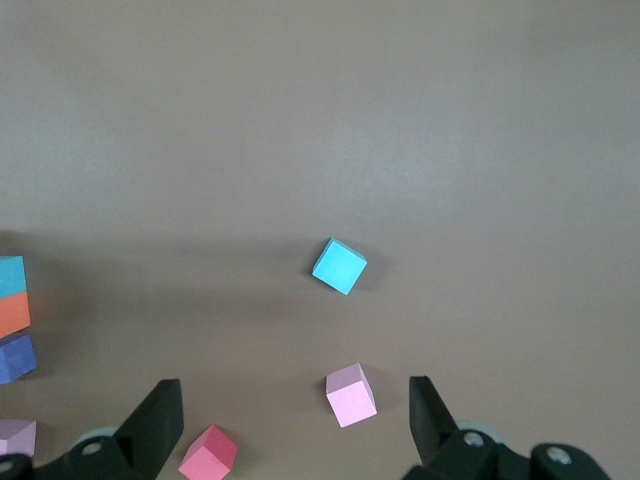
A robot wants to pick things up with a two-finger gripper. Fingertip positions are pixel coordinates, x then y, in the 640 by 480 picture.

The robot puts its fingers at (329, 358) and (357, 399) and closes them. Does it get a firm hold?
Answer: No

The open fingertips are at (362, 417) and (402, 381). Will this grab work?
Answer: No

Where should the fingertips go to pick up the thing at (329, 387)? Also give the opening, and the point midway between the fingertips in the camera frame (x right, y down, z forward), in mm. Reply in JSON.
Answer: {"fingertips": [[327, 403], [373, 384]], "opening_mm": 80, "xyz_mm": [45, 244, 617]}

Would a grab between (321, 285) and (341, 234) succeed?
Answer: Yes

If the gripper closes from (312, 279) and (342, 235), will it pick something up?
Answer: Yes

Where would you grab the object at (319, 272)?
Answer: [[316, 250], [361, 278]]

